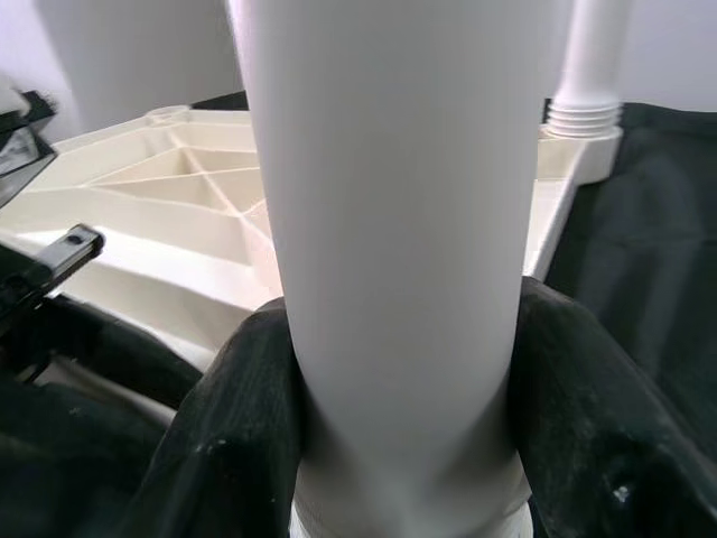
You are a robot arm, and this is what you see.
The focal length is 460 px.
How far does the camera sit from the point at (551, 432)? Answer: 6.1 centimetres
Does the camera see the point at (81, 317) at a greater distance than the point at (317, 421)? Return a boolean. Answer: true
Given 20 centimetres, is the point at (121, 359) nearer the camera than that? Return a boolean. Answer: true
Measure the straight-line distance from the point at (368, 493) to the point at (551, 432). Answer: 2.9 centimetres
Work out how far the point at (344, 502) is from the camera's viewpoint. Answer: 7.3 centimetres
